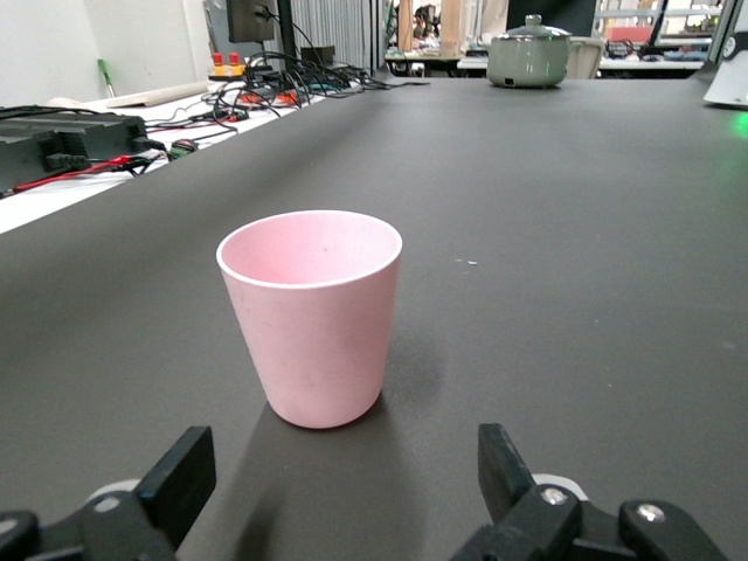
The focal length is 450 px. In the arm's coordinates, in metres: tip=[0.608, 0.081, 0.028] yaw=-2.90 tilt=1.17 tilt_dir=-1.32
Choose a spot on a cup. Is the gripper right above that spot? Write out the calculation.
Cup: pixel (311, 316)
Where the gripper would land: (353, 499)
Gap right in the picture: about -0.012 m
Gap up in the picture: about 0.023 m
Picture right, in the arm's axes = (cos(yaw), sin(yaw)) = (cos(-2.90), sin(-2.90)) = (-0.971, -0.239)
Picture up, in the arm's axes = (-sin(yaw), cos(yaw)) = (0.239, -0.971)
Move = gap right * picture right + gap up * picture up = -0.012 * (-0.971, -0.239) + 0.023 * (0.239, -0.971) = (0.017, -0.019) m
New position = tip + move = (0.608, 0.081) + (0.017, -0.019) = (0.625, 0.062) m
Distance to move = sqrt(0.017^2 + (-0.019)^2) = 0.025 m
Lined up (within 0.02 m)? 0.025 >= 0.02, so no
